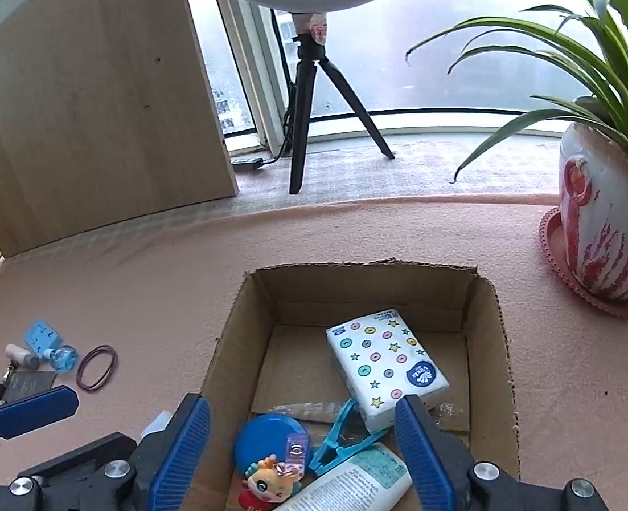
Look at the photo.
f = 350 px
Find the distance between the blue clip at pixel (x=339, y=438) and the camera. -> Its depth is about 19.6 centimetres.
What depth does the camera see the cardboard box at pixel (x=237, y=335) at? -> The camera is 22.6 centimetres from the cardboard box at pixel (x=237, y=335).
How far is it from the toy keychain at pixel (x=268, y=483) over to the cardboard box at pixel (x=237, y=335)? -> Looks like 9.9 centimetres.
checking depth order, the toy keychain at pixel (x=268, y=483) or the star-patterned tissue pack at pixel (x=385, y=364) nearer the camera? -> That's the toy keychain.
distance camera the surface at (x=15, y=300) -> About 40.8 centimetres from the camera.
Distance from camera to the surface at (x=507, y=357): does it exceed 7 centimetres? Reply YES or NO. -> YES
